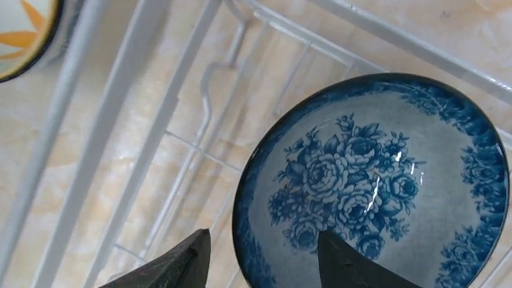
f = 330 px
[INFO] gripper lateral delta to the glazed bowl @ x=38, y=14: left 15.0 centimetres
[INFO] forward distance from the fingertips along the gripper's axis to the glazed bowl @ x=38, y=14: 15.0 centimetres
